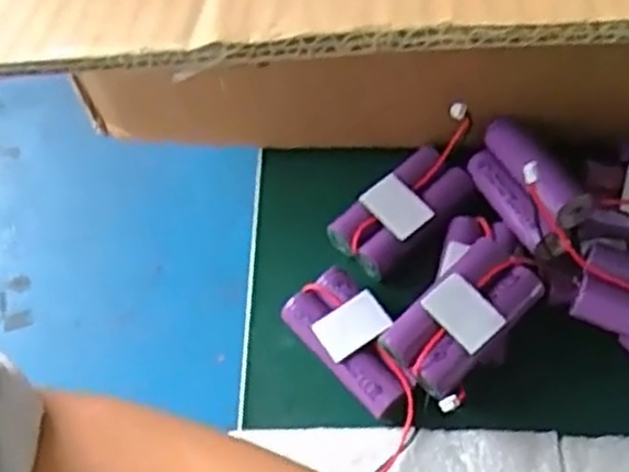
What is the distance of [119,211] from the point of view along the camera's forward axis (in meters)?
1.224

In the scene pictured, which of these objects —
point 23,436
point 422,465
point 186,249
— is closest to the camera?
point 23,436

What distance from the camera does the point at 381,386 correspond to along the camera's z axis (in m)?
0.349

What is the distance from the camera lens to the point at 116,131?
425mm

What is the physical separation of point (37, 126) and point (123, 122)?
992 millimetres

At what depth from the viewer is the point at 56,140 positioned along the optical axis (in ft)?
4.370

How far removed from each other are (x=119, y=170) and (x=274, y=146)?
87.1 centimetres

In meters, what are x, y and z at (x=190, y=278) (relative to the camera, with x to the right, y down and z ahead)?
(-0.176, 0.061, 1.185)

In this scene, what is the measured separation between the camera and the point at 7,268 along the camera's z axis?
1.240m

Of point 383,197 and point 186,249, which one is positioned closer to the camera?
point 383,197

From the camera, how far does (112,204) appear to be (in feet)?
4.037

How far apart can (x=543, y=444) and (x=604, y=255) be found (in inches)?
3.30

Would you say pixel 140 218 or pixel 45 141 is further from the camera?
pixel 45 141

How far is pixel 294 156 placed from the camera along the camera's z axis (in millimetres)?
424

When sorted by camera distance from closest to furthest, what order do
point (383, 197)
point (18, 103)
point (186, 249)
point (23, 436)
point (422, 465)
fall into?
point (23, 436) < point (422, 465) < point (383, 197) < point (186, 249) < point (18, 103)

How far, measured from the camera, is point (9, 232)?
4.088 ft

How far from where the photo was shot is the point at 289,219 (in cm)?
41.2

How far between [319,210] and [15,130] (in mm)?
1070

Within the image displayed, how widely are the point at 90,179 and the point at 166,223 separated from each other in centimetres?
15.0

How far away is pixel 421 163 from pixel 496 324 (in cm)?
10.0

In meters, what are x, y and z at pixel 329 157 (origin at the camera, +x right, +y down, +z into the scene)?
(0.008, -0.040, 0.421)

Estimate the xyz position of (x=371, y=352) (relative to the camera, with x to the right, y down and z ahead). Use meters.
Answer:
(0.024, 0.050, 0.353)

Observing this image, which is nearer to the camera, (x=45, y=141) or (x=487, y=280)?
(x=487, y=280)
